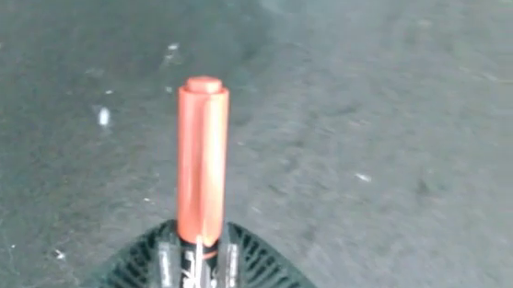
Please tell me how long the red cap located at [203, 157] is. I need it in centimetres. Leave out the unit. 4.9
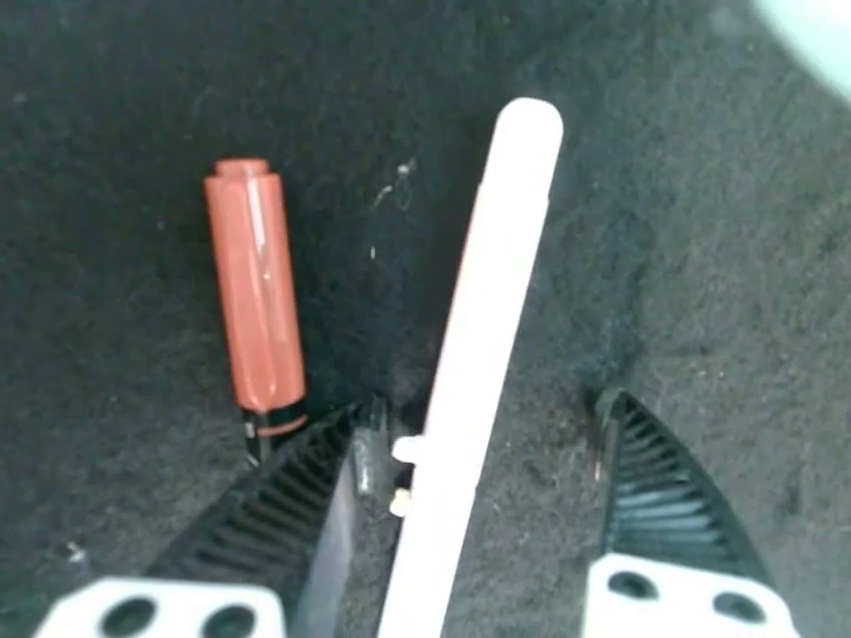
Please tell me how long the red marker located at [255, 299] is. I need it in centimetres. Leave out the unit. 5.1
